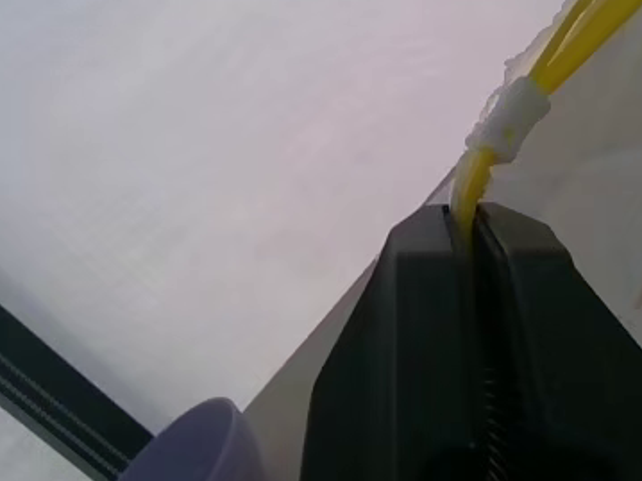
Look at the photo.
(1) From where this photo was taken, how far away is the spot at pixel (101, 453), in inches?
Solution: 31.2 in
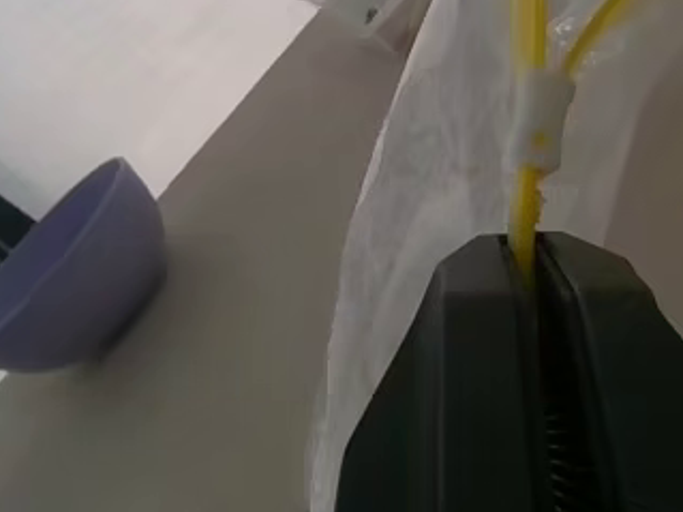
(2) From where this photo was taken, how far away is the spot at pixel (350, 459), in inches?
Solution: 2.7 in
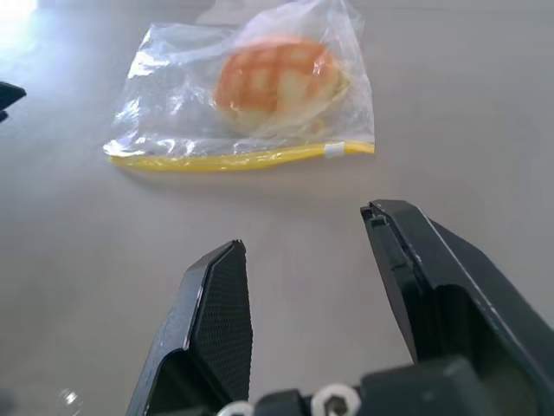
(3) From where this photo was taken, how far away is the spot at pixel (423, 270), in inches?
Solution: 2.4 in
